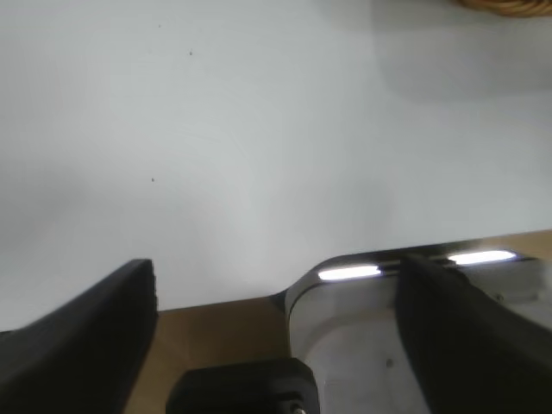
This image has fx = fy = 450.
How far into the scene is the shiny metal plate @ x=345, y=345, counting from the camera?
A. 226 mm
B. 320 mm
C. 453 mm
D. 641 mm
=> B
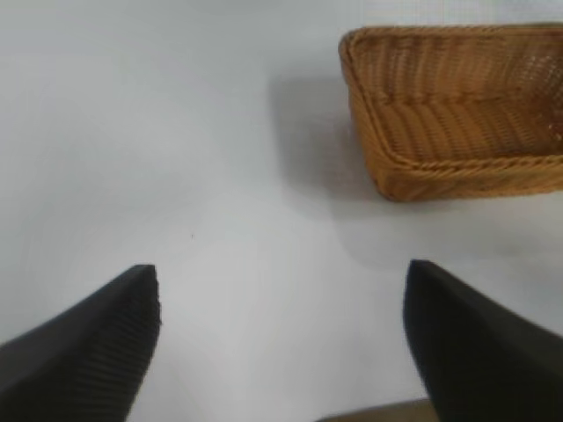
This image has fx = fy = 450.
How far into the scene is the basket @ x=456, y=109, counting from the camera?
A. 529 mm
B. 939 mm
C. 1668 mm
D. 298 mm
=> A
